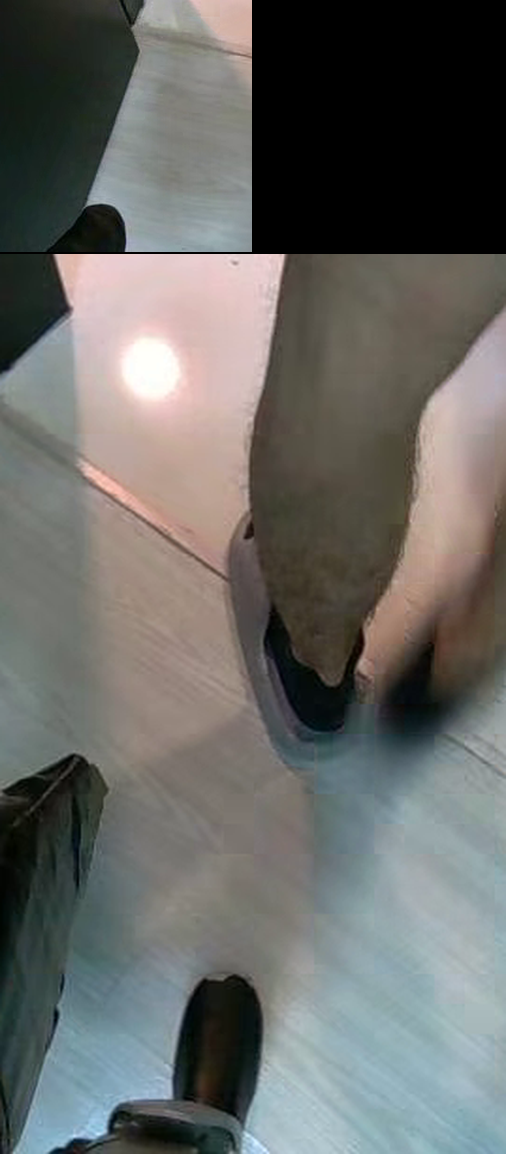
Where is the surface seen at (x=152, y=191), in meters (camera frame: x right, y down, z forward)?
(0.039, 0.096, 0.707)

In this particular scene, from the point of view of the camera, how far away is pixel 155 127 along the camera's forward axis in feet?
2.444

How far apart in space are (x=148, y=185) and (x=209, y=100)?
161mm

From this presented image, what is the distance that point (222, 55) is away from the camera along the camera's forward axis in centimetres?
76.4

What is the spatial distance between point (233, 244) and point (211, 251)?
3.3cm

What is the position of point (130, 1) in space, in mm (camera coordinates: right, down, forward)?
(9, -191, 782)

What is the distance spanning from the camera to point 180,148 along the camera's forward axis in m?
0.722

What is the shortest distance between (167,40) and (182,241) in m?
0.326

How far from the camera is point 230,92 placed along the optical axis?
737 mm

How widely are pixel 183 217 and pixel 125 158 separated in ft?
0.414

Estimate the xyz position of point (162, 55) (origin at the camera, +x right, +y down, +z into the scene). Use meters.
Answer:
(0.059, -0.112, 0.791)

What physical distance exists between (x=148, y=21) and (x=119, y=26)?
0.384ft

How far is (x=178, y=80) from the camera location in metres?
0.766

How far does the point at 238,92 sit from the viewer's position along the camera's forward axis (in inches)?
28.87

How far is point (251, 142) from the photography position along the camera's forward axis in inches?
27.45

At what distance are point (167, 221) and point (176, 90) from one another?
0.674 feet

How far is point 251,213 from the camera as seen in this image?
65.8 centimetres

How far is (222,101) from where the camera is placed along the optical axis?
0.734 m
